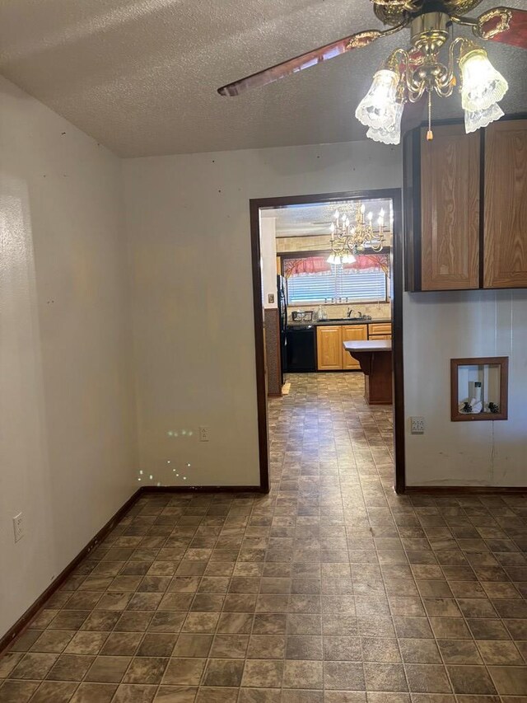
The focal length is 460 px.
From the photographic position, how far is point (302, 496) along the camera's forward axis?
10.8 feet

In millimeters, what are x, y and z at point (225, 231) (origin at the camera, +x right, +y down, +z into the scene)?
(-269, -839, 3248)

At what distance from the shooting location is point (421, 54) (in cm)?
127

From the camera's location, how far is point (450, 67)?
134 centimetres

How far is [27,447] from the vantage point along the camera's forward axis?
6.99ft

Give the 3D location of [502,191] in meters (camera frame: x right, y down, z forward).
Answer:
(1.42, -0.95, 2.74)

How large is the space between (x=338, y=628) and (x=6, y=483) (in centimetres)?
154

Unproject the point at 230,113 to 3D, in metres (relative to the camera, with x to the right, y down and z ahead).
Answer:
(-0.18, -1.31, 2.55)

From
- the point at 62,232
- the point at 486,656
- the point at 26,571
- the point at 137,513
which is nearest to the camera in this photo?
the point at 486,656

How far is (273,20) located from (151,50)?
528mm

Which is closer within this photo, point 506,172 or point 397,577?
point 397,577

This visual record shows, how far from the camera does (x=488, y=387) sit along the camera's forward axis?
10.6 feet

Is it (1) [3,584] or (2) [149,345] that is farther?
(2) [149,345]

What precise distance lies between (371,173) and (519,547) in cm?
243

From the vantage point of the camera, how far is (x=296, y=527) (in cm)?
286

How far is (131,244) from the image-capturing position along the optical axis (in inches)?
131

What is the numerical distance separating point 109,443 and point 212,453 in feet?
2.56

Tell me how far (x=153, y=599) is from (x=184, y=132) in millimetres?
2580

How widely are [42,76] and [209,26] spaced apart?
33.0 inches

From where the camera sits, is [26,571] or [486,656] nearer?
[486,656]

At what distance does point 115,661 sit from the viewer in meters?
1.84

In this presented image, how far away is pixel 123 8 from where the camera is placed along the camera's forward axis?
5.37 feet

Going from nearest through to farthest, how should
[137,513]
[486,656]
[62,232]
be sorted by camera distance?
[486,656], [62,232], [137,513]
